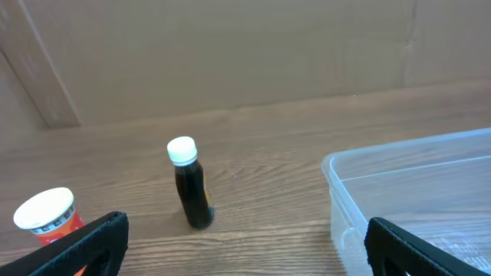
Should the jaws be shifted right to match up with the container seen at <415, 182>?
Answer:
yes
Along the approach vector, what's the offset from the TCP to the container seen at <415, 182>?
Answer:
15.7 cm
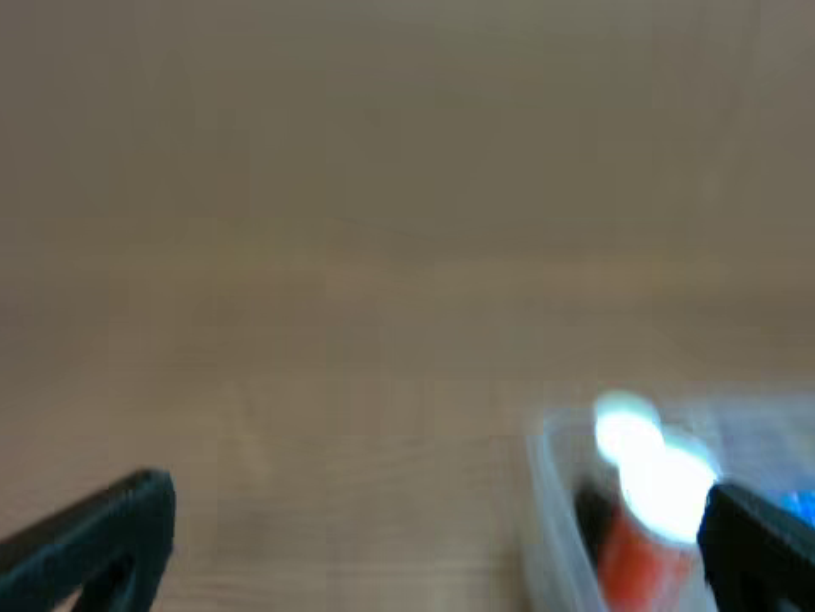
Should the jaws be shifted right to match up with the container seen at <798, 441>?
Answer:
yes
Along the approach vector, what's the offset from the TCP to the container seen at <798, 441>?
Answer:
17.4 cm
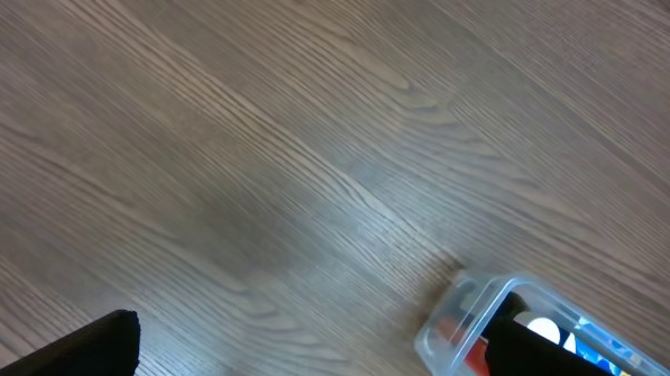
Should the jaws be shifted right to match up with the container seen at <449, 323>?
Answer:
yes
Along the approach vector, what's the offset from the TCP to the container seen at <449, 323>?
Answer:
23.3 cm
